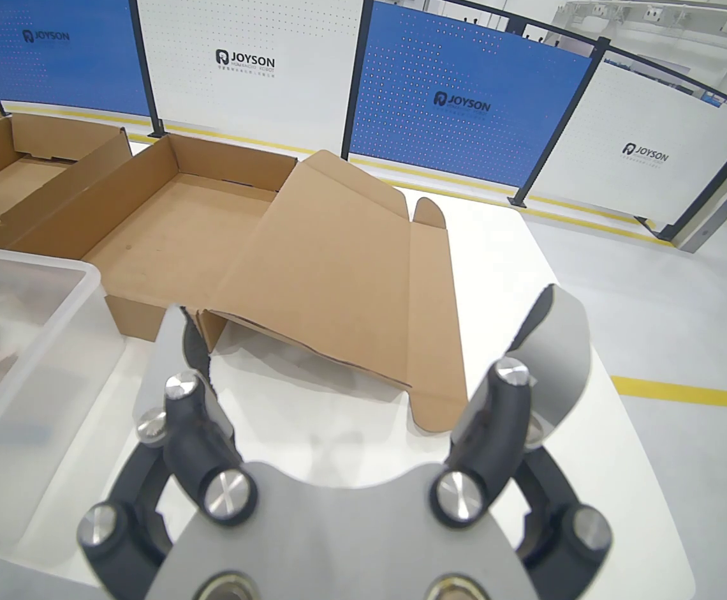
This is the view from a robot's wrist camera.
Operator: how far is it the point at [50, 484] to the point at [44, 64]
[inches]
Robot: Approximately 131.5 in
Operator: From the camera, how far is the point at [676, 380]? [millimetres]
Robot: Approximately 1432 mm
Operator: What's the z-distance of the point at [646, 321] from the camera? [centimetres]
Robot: Approximately 168.9 cm
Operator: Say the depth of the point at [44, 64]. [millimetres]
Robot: Approximately 1888 mm
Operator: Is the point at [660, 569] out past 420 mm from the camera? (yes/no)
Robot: No
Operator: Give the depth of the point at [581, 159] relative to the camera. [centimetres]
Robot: Approximately 218.2 cm
